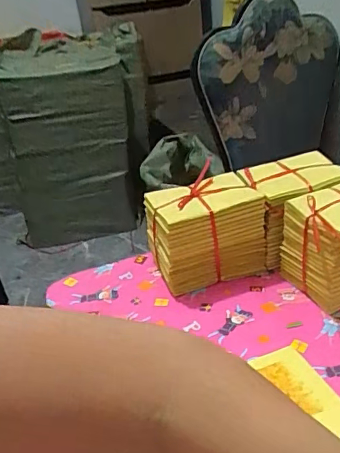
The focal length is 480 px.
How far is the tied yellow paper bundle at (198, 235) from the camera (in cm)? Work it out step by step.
Opposite edges: (148, 242), (266, 209)
Real size ≈ 19.7 cm
Apparent size = √((266 - 148)² + (242 - 209)²) = 123 px
Distance from the camera = focal length · real size / apparent size = 480 · 19.7 / 123 = 76.9 cm
